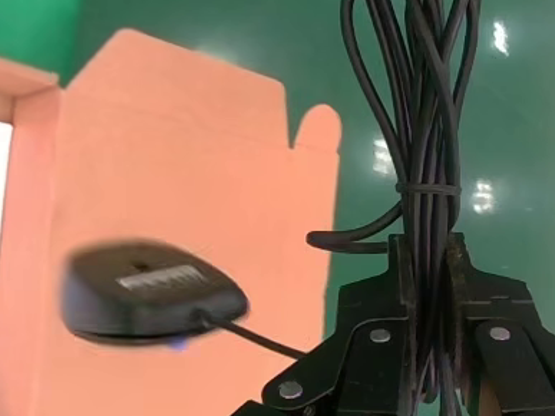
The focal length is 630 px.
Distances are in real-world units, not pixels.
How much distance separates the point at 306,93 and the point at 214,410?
27.2 cm

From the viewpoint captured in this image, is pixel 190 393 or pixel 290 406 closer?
pixel 290 406

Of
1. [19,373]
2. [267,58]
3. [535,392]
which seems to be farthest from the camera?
[267,58]

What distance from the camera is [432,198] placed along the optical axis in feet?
0.444

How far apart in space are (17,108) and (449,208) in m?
0.348

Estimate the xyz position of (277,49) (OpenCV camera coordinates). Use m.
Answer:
(0.002, -0.130, 0.534)

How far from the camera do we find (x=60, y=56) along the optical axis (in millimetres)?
434

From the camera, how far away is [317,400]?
9.8 centimetres

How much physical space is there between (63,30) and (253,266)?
20.3cm

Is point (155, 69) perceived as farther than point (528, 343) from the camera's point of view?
Yes

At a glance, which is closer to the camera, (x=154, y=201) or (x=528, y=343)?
(x=528, y=343)

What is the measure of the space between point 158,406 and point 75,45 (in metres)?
0.243

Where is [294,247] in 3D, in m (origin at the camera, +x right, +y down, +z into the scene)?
(0.016, 0.033, 0.525)

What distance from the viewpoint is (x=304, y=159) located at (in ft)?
1.764

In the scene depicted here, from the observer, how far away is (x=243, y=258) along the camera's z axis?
48.6cm

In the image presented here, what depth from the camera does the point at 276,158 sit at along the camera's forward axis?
0.514m

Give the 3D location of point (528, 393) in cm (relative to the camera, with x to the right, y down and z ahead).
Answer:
(3.8, 2.9, 9.0)

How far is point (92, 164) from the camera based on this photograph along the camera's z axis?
1.335 ft

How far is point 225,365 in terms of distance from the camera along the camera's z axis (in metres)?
0.472

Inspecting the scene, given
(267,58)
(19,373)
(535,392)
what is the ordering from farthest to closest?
(267,58) > (19,373) > (535,392)

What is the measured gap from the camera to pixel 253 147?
1.628 feet

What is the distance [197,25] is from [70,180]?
16.2 cm

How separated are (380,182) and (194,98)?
0.768ft
